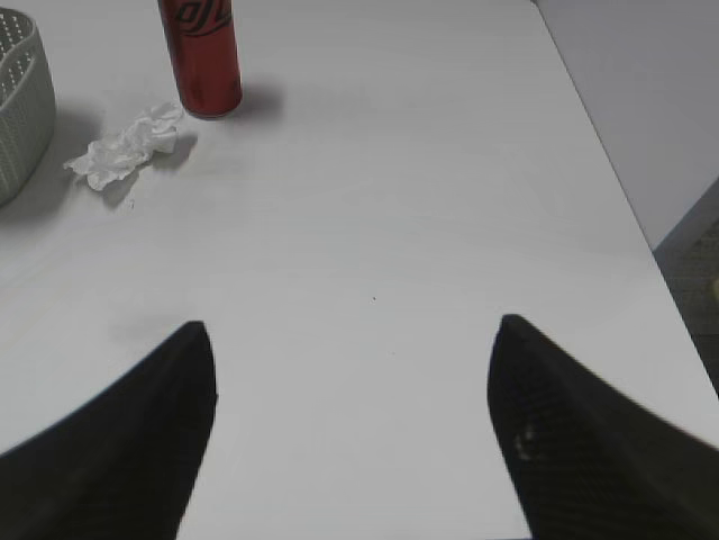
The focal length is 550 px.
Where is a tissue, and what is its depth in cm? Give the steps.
Location: (114, 156)
Endpoints: (83, 176), (181, 117)
Size in the image = √((181 - 83)² + (176 - 117)²) = 114 px
Physical size ≈ 8.6 cm
Distance = focal length × physical size / size in the image = 550 × 8.6 / 114 = 41.5 cm
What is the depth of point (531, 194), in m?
0.452
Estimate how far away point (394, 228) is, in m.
0.422
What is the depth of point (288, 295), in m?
0.381
